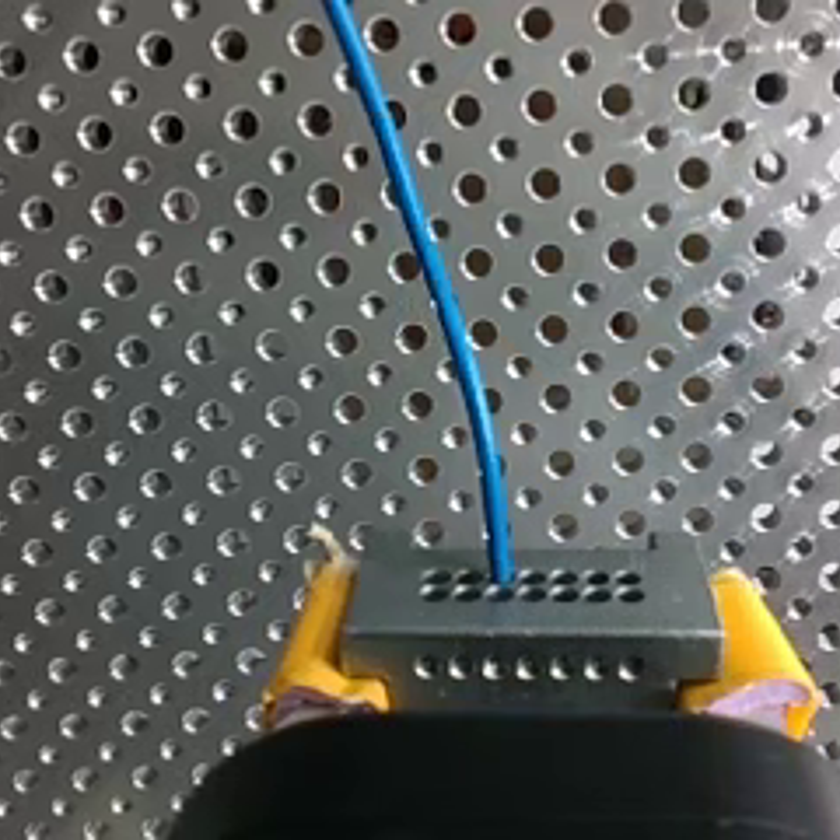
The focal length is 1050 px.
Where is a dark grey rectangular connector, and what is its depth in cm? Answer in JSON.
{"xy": [589, 638], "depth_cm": 12.2}
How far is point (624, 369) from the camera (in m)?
0.300
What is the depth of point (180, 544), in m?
0.325
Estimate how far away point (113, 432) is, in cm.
31.1
